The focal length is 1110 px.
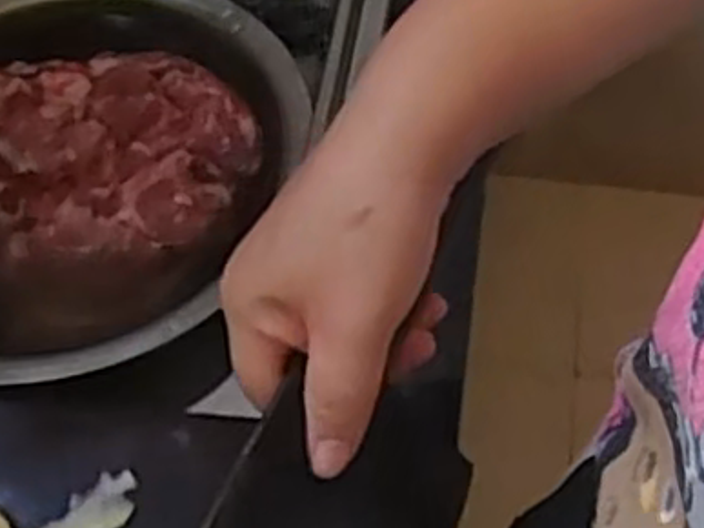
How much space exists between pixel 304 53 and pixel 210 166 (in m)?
0.182

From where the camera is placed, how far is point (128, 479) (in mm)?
466

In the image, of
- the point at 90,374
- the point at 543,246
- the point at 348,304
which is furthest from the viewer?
the point at 543,246

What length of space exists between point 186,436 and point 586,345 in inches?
41.02

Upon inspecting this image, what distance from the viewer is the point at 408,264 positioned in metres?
0.358

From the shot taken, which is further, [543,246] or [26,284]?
[543,246]

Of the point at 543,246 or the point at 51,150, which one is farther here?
the point at 543,246

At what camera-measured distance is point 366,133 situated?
1.165ft

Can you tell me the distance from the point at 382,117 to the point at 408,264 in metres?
0.048

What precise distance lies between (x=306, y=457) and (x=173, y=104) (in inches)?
15.99

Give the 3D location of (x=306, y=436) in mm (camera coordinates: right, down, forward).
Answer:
(-14, 56, 379)

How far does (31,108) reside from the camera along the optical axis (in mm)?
716

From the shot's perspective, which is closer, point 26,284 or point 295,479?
point 295,479

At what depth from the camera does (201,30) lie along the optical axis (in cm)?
78.7

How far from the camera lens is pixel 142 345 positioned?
637mm

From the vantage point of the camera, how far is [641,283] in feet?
4.793

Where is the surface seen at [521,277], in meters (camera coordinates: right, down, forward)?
(0.217, 0.017, 1.416)

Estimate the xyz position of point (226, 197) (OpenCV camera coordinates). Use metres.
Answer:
(-0.078, -0.043, 0.719)

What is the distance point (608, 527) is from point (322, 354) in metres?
0.102

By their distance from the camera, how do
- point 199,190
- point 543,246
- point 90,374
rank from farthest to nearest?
point 543,246 → point 199,190 → point 90,374

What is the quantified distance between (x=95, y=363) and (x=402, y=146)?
33.2cm

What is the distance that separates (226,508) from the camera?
363 millimetres

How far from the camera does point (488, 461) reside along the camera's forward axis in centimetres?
138.0
